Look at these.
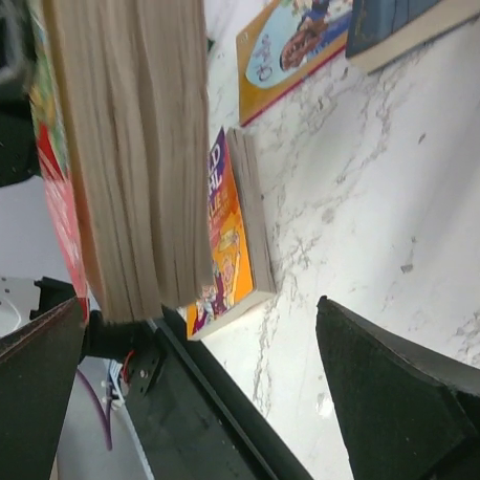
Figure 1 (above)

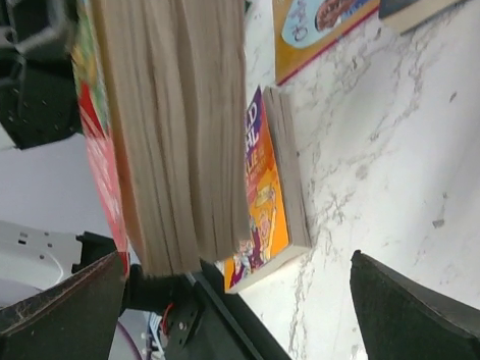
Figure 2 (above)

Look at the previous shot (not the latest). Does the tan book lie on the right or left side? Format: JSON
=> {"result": "left"}
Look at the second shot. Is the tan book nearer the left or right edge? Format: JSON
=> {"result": "left"}
